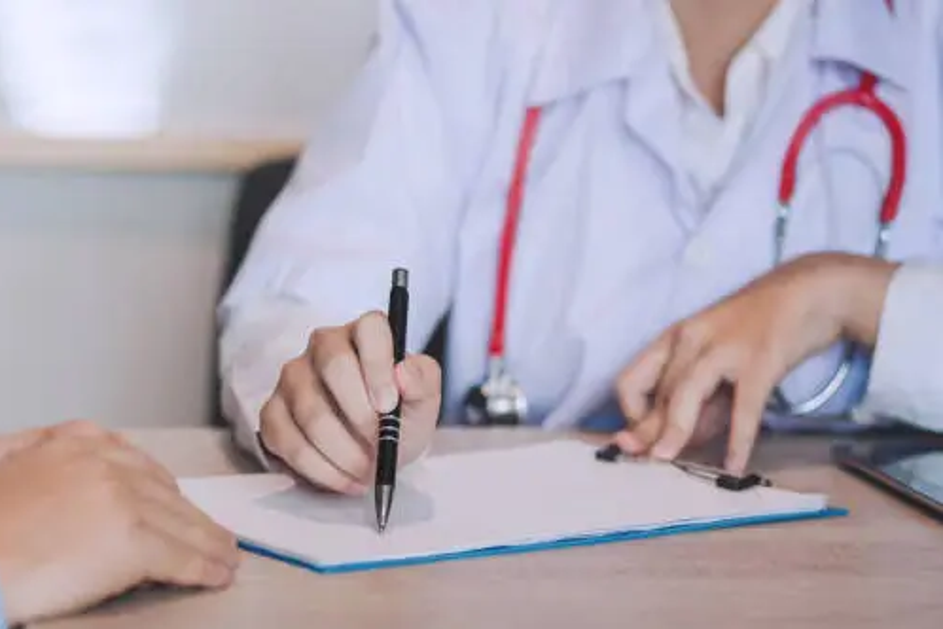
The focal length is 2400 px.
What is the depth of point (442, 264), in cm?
156.9
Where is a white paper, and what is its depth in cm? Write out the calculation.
Location: (478, 508)
Endpoints: (211, 514), (824, 497)
Size in pixels = √((824 − 211)² + (514 − 497)²) = 613 px
Actual size ≈ 29.8 cm
Depth = focal length × actual size ÷ size in pixels = 2400 × 29.8 ÷ 613 = 116.7 cm
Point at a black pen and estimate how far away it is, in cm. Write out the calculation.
Location: (391, 419)
Endpoints: (381, 533), (402, 269)
Size in pixels = √((402 − 381)² + (533 − 269)²) = 265 px
Actual size ≈ 12.3 cm
Depth = focal length × actual size ÷ size in pixels = 2400 × 12.3 ÷ 265 = 111.4 cm
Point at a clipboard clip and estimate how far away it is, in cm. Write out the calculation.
Location: (695, 470)
Endpoints: (597, 451), (771, 485)
Size in pixels = √((771 − 597)² + (485 − 451)²) = 177 px
Actual size ≈ 9.1 cm
Depth = focal length × actual size ÷ size in pixels = 2400 × 9.1 ÷ 177 = 123.4 cm
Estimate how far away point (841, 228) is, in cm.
155.0
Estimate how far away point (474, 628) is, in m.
0.98
